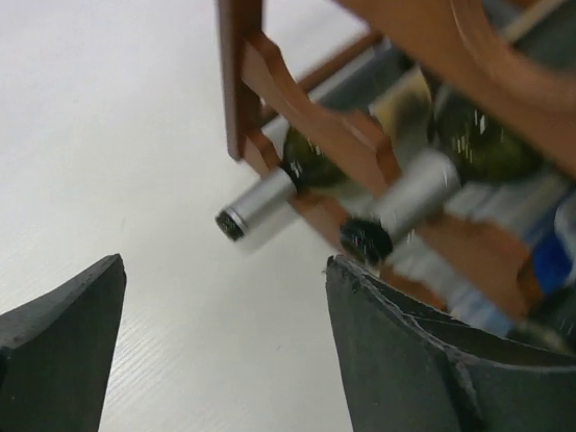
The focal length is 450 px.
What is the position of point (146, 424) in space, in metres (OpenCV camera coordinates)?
(-0.107, 0.157, 0.327)

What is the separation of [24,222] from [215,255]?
18.0 cm

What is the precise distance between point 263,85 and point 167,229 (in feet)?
0.525

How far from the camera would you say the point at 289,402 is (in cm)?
34.4

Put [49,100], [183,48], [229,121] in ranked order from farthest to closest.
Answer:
[183,48] → [49,100] → [229,121]

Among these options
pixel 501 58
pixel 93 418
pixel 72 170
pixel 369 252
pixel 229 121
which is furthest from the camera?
pixel 72 170

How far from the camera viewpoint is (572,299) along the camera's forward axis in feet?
0.759

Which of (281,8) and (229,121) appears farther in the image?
(281,8)

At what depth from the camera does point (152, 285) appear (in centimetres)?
37.2

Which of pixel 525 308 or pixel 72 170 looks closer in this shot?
pixel 525 308

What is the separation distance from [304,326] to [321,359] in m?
0.028

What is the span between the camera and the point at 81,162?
0.416 m

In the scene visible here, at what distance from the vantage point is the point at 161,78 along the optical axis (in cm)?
46.7

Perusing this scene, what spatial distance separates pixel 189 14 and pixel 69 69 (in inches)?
5.96

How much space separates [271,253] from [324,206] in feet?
0.206

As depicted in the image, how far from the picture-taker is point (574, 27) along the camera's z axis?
26.6 cm

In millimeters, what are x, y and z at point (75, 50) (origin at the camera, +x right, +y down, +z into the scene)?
(-238, -186, 475)

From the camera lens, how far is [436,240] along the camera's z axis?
0.266 meters

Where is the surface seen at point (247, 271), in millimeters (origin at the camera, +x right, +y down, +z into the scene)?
(-36, 47, 384)

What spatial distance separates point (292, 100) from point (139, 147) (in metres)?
0.196

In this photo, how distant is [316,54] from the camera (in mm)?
493

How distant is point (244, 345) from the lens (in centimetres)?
35.9
